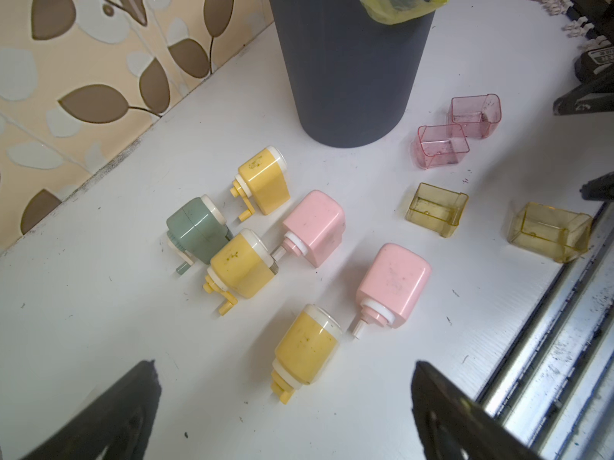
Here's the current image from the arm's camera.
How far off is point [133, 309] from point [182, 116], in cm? Around 38.3 cm
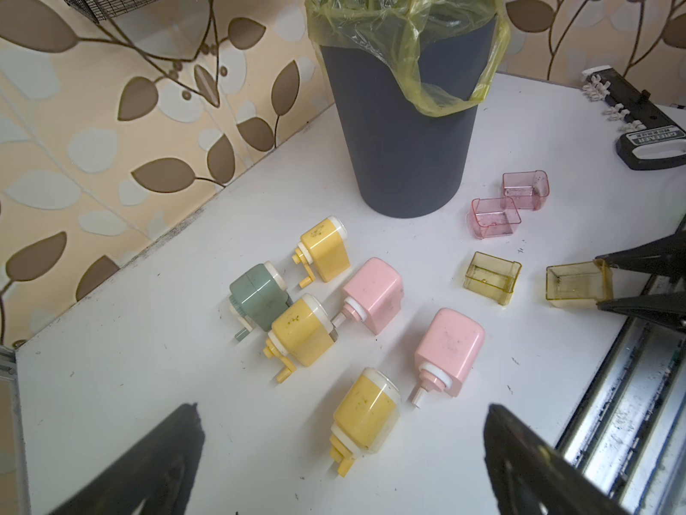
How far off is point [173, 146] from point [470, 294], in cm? Around 60.4 cm
